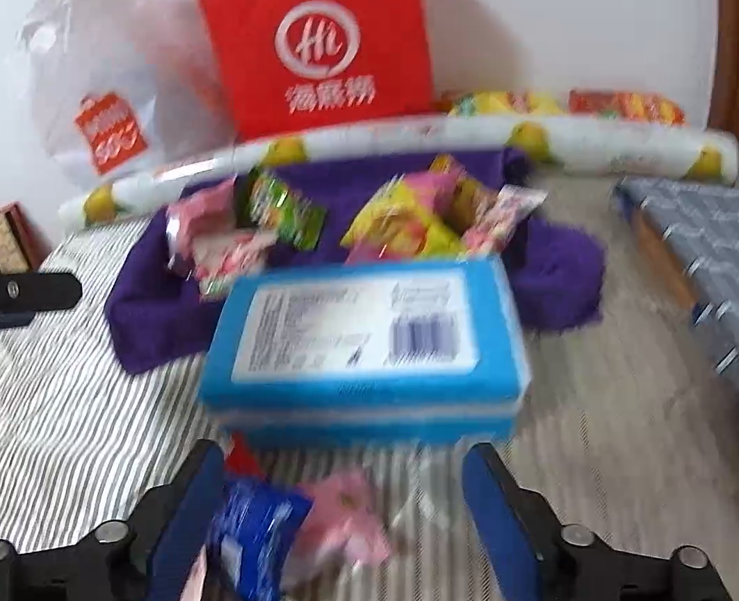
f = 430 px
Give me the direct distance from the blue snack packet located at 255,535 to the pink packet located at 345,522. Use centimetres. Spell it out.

Four centimetres

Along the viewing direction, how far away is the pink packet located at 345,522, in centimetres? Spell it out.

Seventeen centimetres

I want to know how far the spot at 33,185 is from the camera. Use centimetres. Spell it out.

Sixty-one centimetres

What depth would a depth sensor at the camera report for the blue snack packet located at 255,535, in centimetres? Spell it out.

Fifteen centimetres

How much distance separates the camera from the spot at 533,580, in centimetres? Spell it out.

Six centimetres

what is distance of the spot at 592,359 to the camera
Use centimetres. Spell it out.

Twenty-five centimetres

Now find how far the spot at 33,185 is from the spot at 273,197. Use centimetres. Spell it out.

Sixty-three centimetres

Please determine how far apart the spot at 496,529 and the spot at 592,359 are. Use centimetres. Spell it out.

Twenty centimetres

